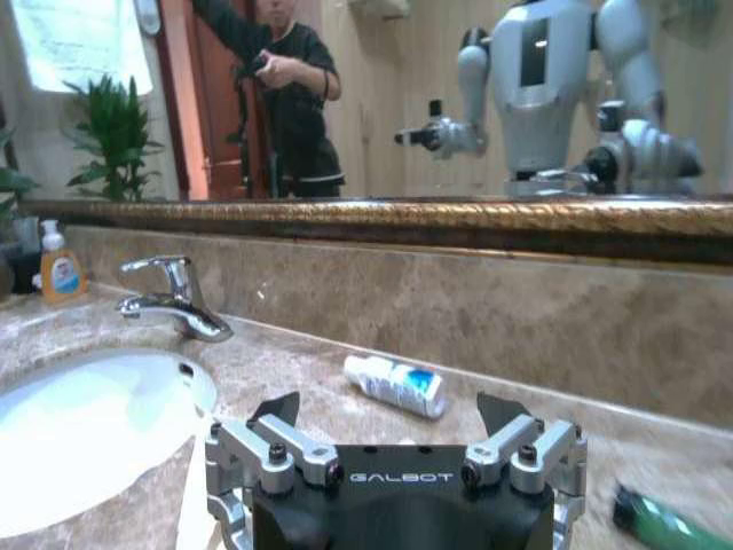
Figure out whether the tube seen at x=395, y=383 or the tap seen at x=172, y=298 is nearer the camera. the tube
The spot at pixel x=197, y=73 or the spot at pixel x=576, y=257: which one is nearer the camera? the spot at pixel x=576, y=257
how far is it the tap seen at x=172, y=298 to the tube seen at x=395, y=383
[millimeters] 445 mm
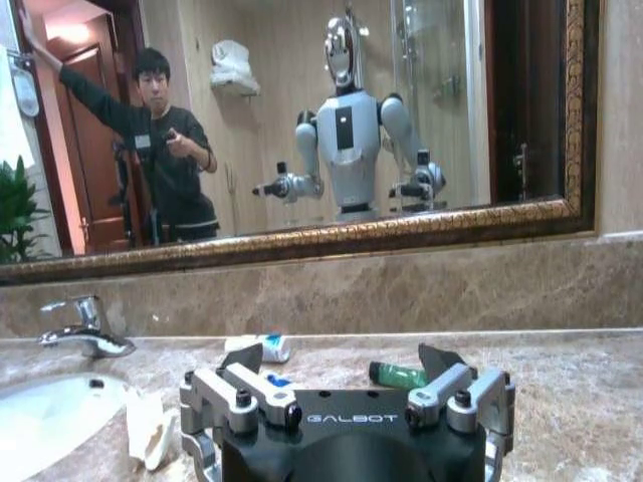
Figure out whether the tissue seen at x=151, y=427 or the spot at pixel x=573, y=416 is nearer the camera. the spot at pixel x=573, y=416
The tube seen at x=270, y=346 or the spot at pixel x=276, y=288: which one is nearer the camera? the tube seen at x=270, y=346
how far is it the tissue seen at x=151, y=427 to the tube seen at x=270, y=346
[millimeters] 220 mm
